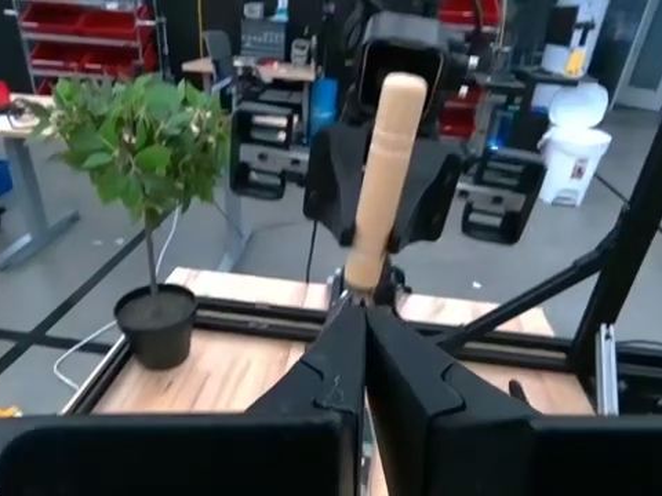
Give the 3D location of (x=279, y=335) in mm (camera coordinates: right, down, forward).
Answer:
(-90, 152, 773)

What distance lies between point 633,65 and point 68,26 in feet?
20.384

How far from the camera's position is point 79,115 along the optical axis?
0.501m

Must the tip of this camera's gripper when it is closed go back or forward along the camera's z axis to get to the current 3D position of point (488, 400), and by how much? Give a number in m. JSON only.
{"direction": "back", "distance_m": 0.048}

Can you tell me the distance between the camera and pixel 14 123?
6.852 feet

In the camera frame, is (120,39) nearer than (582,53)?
No

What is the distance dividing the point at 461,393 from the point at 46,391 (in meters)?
2.042

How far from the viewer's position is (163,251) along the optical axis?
104.52 inches

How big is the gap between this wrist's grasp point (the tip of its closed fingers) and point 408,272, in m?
2.614

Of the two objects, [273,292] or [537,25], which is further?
[537,25]

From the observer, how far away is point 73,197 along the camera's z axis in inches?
128.70

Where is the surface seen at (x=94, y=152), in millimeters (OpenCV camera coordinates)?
(-259, -105, 483)

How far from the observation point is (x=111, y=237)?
2804mm

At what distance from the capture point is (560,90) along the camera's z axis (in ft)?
12.046

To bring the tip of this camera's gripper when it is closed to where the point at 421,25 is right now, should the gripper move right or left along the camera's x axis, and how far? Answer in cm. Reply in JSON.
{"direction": "right", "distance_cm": 4.3}

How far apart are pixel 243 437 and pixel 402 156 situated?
15.4 centimetres

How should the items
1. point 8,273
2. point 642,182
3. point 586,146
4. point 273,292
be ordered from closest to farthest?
1. point 642,182
2. point 273,292
3. point 8,273
4. point 586,146

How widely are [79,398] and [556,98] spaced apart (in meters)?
4.047

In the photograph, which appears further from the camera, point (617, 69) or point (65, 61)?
point (617, 69)

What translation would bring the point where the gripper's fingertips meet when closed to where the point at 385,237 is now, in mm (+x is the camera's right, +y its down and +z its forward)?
(15, -24, 85)

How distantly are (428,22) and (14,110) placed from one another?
103.77 inches

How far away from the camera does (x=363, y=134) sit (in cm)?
24.5

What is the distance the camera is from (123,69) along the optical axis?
444.0cm

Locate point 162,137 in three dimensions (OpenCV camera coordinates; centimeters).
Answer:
(-19.5, -12.8, 51.3)

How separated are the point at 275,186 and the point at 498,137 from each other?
4224mm

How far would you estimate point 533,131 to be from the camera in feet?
12.478

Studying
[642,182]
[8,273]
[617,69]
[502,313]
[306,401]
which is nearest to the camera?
[306,401]
